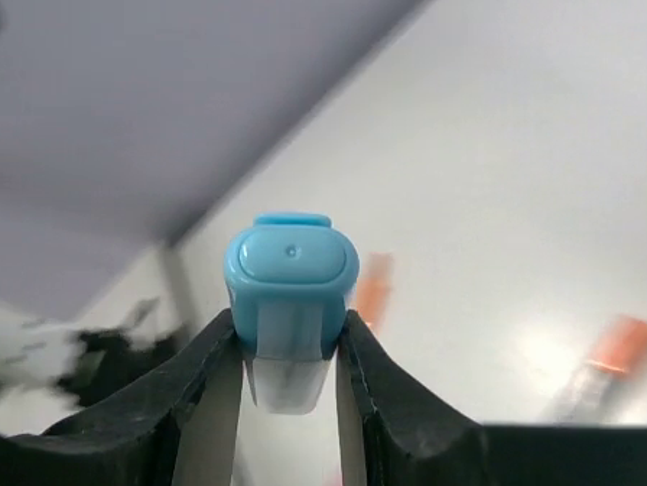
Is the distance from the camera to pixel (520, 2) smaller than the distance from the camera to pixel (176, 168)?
Yes.
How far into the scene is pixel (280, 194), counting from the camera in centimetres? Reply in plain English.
Somewhere near 73.4 centimeters.
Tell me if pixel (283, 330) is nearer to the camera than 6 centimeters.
No.
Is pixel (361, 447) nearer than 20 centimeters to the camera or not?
Yes.
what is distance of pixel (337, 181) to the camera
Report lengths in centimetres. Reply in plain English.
About 68.1 centimeters.
